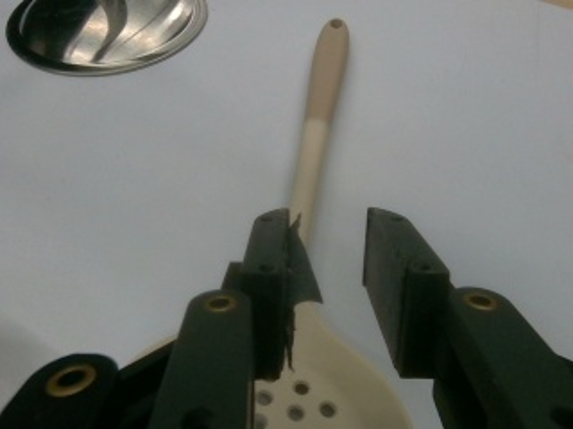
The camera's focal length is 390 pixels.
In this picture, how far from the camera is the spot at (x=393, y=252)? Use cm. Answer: Approximately 8.1 cm
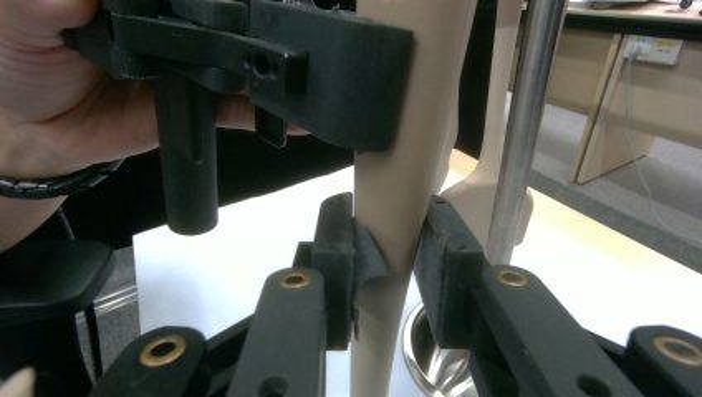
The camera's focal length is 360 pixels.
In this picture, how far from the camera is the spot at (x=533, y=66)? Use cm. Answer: Approximately 19.9 cm
